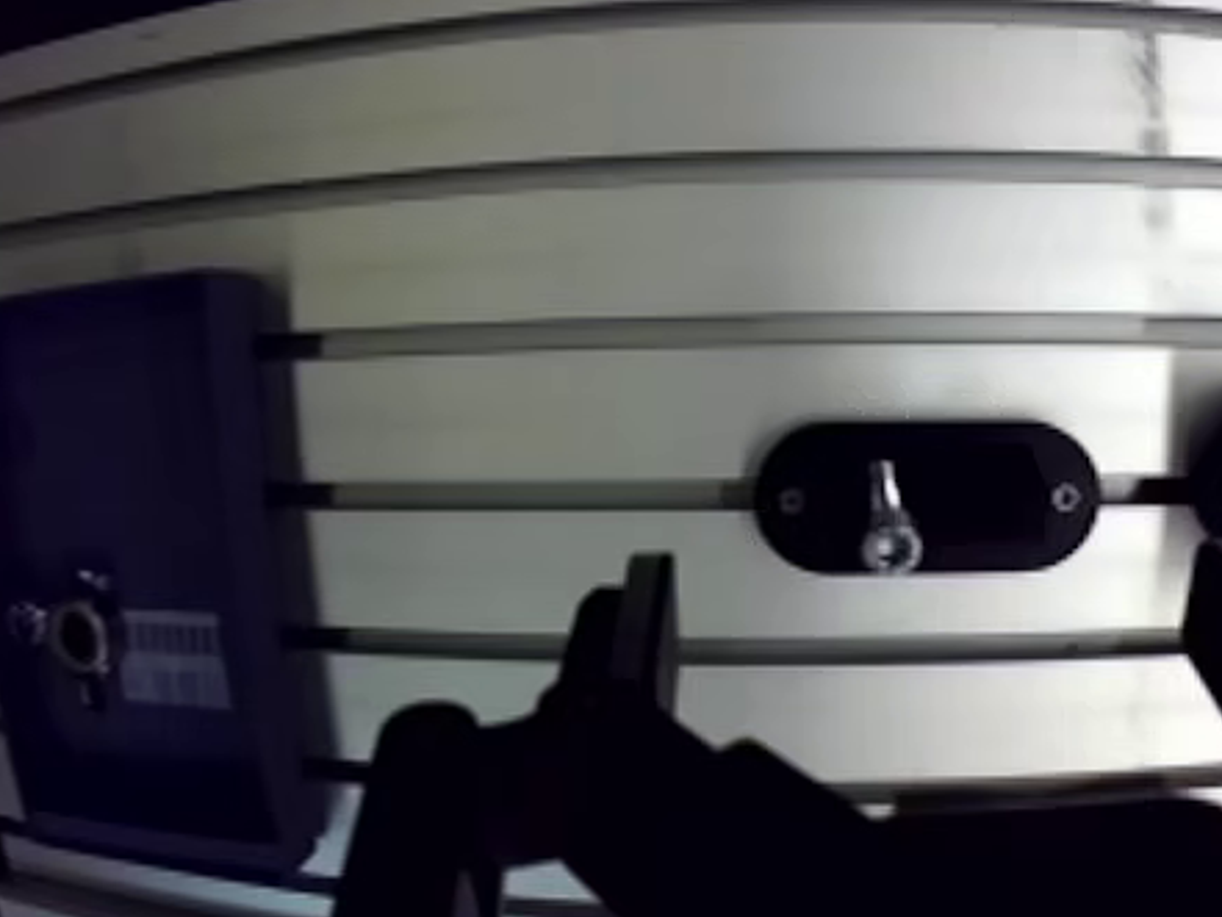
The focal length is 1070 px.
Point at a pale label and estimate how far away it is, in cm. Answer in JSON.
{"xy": [178, 663], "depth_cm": 33.9}
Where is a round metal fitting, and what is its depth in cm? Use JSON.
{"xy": [76, 630], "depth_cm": 33.8}
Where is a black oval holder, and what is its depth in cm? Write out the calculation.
Location: (996, 494)
Endpoints: (749, 497), (1101, 497)
Size in pixels = 1101 − 749 = 352 px
Actual size ≈ 10.6 cm
Depth = focal length × actual size ÷ size in pixels = 1070 × 10.6 ÷ 352 = 32.2 cm
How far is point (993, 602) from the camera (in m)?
0.325
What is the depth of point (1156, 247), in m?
0.307
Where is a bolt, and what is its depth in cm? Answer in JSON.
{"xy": [888, 513], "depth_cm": 27.6}
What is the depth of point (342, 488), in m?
0.342
